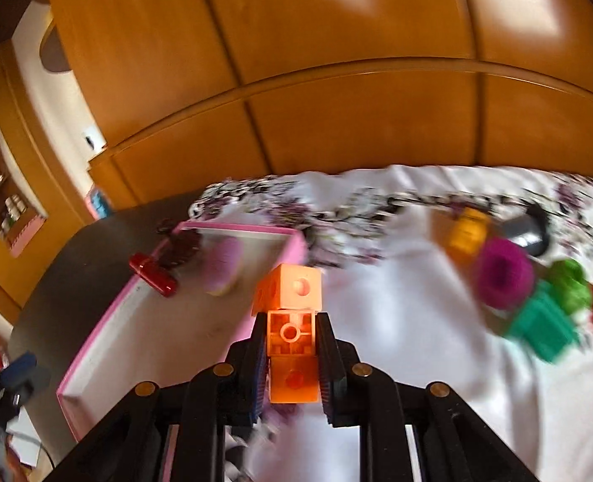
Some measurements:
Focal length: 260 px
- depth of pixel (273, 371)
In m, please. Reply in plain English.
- In camera coordinates, pixel (273, 371) has a depth of 0.095 m.
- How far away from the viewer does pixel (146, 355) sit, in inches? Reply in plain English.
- From where the picture was taken, pixel (146, 355) is about 8.3 in away.
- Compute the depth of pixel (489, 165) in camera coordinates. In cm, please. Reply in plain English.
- Measured from the camera, pixel (489, 165) is 35.3 cm away.
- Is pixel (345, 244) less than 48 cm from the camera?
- Yes.
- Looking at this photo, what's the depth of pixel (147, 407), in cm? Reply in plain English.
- Pixel (147, 407) sits 5.3 cm from the camera.
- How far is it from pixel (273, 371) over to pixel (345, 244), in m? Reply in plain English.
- A string stretched from pixel (273, 371) to pixel (345, 244) would measure 0.178 m.
